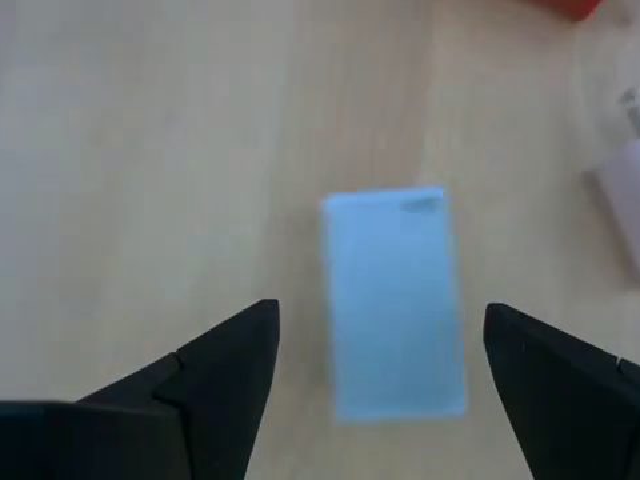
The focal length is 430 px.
1. how far forward must the claw go to be level with the pale blue block at (395, 300)
In cm, please. Roughly is fine. Reply in plain English.
1 cm forward.
